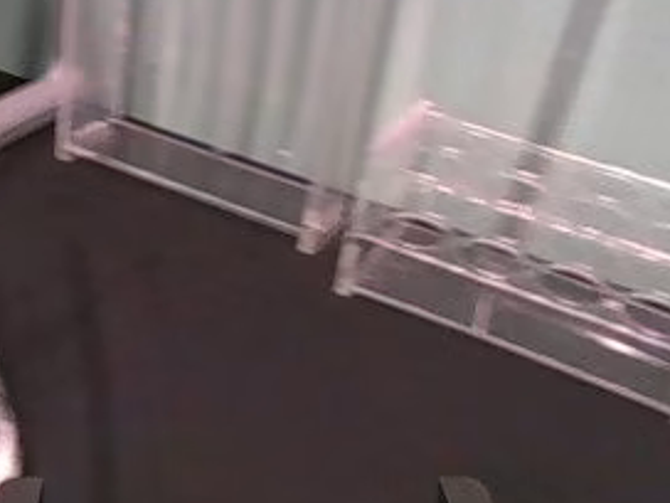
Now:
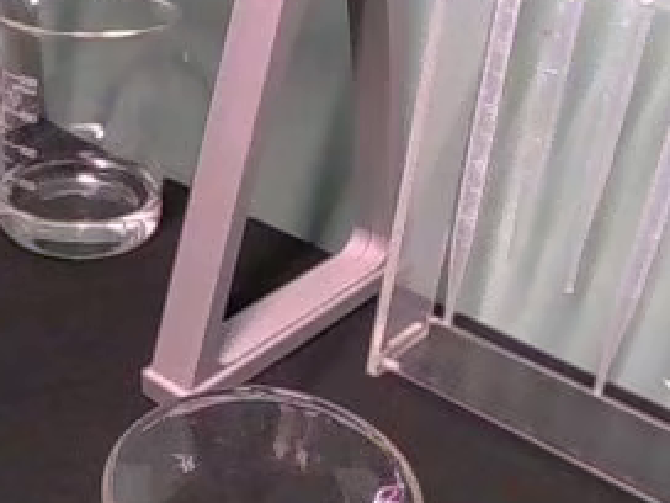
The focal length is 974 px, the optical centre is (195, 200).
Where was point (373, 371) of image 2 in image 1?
[63, 156]
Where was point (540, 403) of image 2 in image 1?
[184, 168]
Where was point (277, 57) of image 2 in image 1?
out of view
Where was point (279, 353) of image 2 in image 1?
out of view
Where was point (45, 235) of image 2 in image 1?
out of view
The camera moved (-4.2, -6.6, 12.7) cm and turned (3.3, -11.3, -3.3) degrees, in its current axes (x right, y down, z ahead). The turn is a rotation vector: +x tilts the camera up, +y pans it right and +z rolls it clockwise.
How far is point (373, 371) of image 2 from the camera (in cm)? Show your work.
Same point in image 1: (63, 156)
Lens distortion: small
With the camera's turn undone = (63, 156) rotated by (-3.3, 11.3, 3.3) degrees = (257, 210)
Parallax in y = 210 - 371 = -161 px
Pixels from centre = 210 - 200 = 10 px
Depth = (focal length * move down - pixels from centre * move ahead) / parallax = (974 * (-6.6) - 10 * 12.7) / (-161) = (-6428.4 - 127) / (-161) = -6555.4 / (-161) = 40.7 cm
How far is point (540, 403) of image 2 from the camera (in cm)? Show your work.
Same point in image 1: (184, 168)
Lens distortion: small
With the camera's turn undone = (184, 168) rotated by (-3.3, 11.3, 3.3) degrees = (378, 229)
Parallax in y = 229 - 403 = -174 px
Pixels from centre = 229 - 200 = 29 px
Depth = (focal length * move down - pixels from centre * move ahead) / parallax = (974 * (-6.6) - 29 * 12.7) / (-174) = (-6428.4 - 368.3) / (-174) = -6796.7 / (-174) = 39.1 cm
